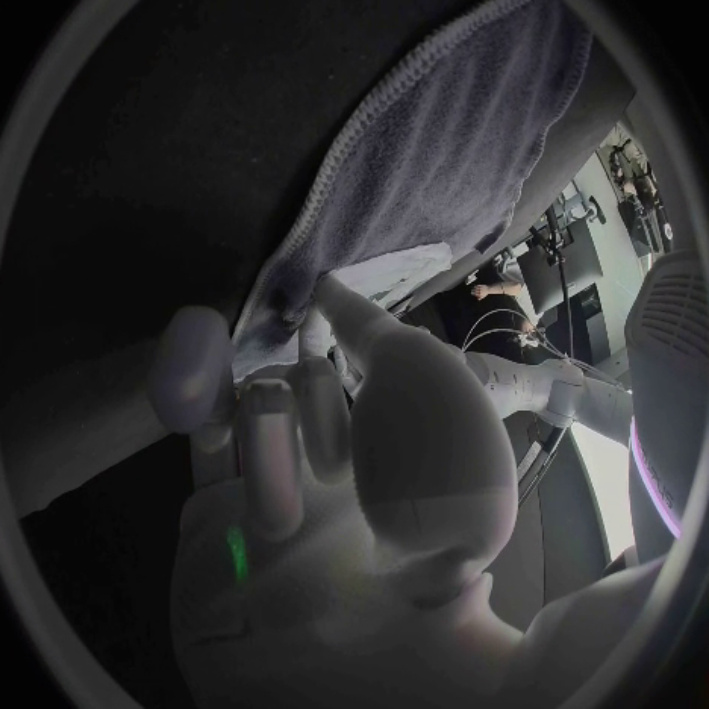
Point x=340, y=174 has a depth from the camera of 62 millimetres.
The scene depth at point x=255, y=253 is 78 millimetres.
The straight-line distance between point x=349, y=212 and point x=408, y=259 is 113 millimetres.
The actual distance between point x=340, y=174 and point x=255, y=253 is close to 44 millimetres.
By my estimate, point x=464, y=153 is 75 millimetres from the camera.
Behind point x=349, y=212, at a greater camera distance, sits point x=408, y=259, by 98 millimetres.
The camera is separated from point x=390, y=199 by 84 millimetres.
The depth of point x=521, y=268 is 1008 millimetres.
